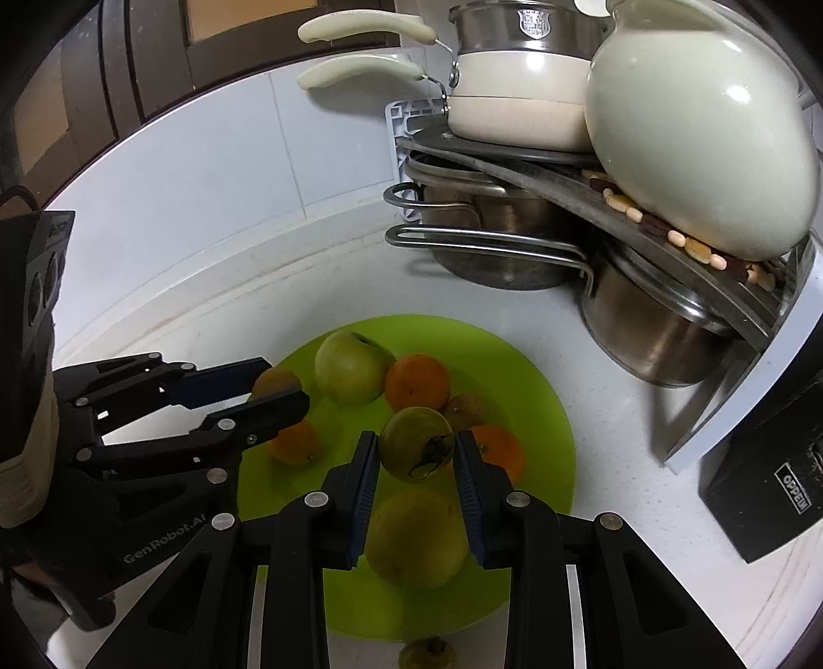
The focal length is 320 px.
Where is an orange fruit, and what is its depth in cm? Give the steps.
Position in the image: (418, 380)
Edge pixels: (384, 383), (450, 381)
Apparent span = sqrt((450 - 384)**2 + (383 - 381)**2) = 66 px
Real span ~ 3.9 cm
Depth = focal length * real span / apparent span = 320 * 3.9 / 66 = 18.9 cm
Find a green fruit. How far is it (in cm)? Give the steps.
Position in the image: (353, 365)
Edge pixels: (335, 403), (365, 337)
Apparent span = sqrt((365 - 335)**2 + (403 - 337)**2) = 72 px
Real span ~ 4.7 cm
Depth = focal length * real span / apparent span = 320 * 4.7 / 72 = 20.9 cm
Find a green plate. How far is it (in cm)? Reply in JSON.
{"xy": [364, 604], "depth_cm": 12.2}
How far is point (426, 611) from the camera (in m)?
0.117
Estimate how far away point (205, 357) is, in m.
0.277
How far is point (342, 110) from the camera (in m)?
0.281
